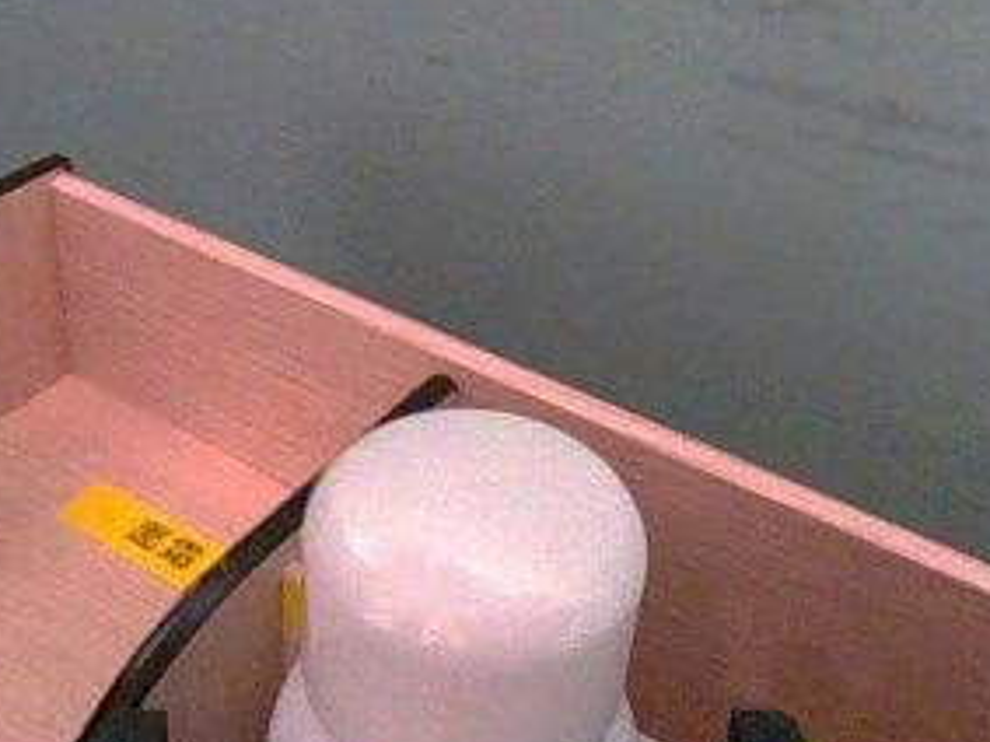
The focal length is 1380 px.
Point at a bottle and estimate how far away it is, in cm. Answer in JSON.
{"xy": [449, 736], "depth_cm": 13.7}
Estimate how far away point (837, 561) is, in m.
0.224
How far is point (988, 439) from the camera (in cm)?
30.7
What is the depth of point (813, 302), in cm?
31.6
